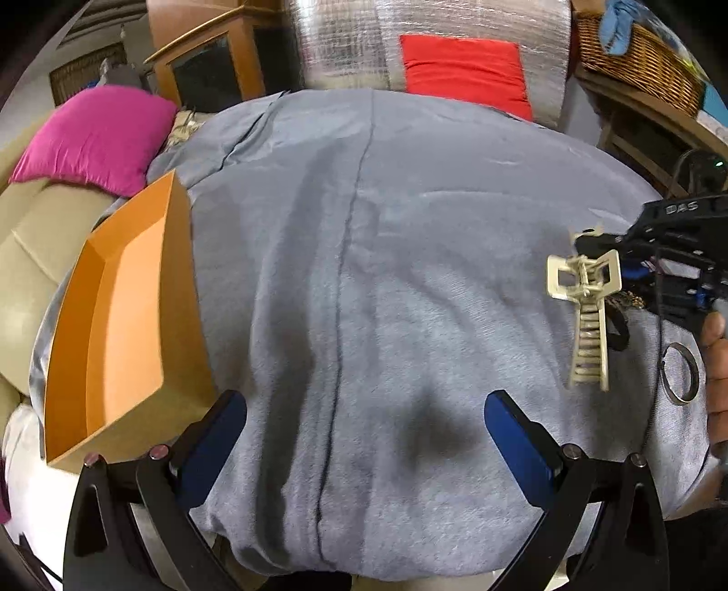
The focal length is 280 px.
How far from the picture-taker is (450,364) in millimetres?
174

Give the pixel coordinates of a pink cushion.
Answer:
(91, 136)

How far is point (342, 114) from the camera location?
1.583ft

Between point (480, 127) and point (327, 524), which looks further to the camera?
point (480, 127)

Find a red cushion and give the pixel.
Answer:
(463, 68)

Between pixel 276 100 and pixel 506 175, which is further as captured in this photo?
pixel 276 100

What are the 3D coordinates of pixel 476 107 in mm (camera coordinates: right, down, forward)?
(297, -544, 548)

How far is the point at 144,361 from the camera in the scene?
7.78 inches

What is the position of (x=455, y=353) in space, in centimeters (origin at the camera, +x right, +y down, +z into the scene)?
(6.0, 2.7, 17.7)

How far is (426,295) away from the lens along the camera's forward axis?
206mm

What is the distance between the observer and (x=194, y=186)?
1.395ft

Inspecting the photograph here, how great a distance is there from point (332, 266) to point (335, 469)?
0.515 feet

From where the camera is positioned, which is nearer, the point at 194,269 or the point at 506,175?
the point at 194,269

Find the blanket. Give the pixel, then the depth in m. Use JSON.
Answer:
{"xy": [364, 227], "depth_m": 0.273}

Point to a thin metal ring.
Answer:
(680,372)

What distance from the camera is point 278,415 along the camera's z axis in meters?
0.162

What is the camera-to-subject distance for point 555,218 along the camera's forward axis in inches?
9.89

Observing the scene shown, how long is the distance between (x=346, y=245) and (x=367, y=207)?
75 millimetres

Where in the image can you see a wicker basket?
(637, 59)

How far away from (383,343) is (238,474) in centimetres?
12.9

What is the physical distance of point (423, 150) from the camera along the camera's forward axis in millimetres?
389

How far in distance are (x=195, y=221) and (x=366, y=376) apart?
12.47 inches

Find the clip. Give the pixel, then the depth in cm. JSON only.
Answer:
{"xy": [587, 309], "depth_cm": 15.0}
